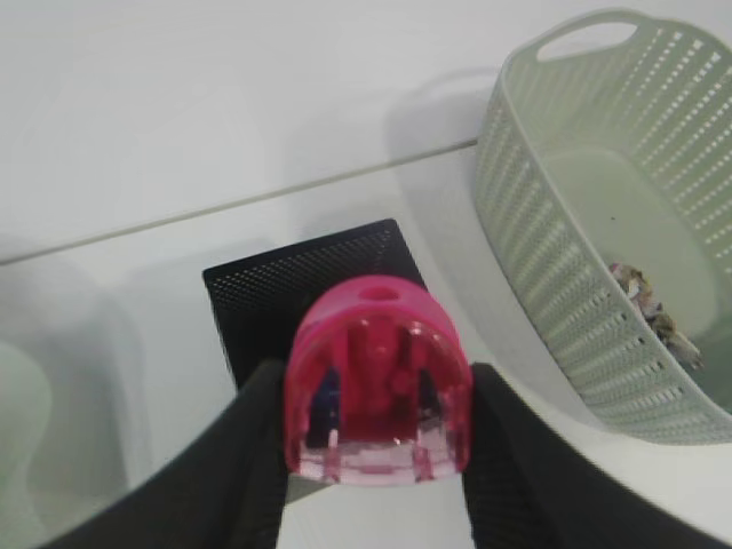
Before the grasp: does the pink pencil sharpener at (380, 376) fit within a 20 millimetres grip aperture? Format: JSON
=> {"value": false}
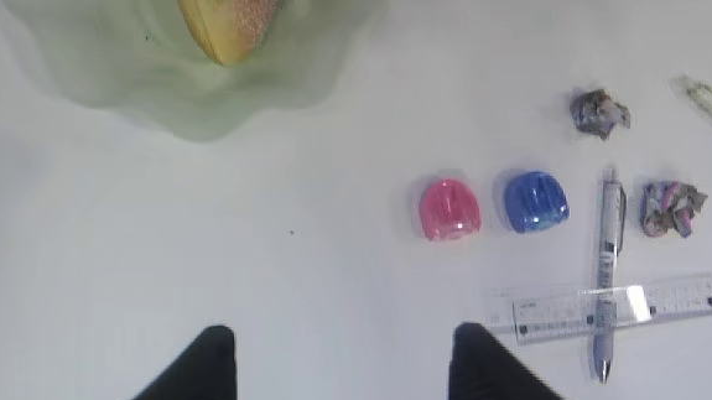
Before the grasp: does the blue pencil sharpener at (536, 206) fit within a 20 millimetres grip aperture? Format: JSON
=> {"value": false}
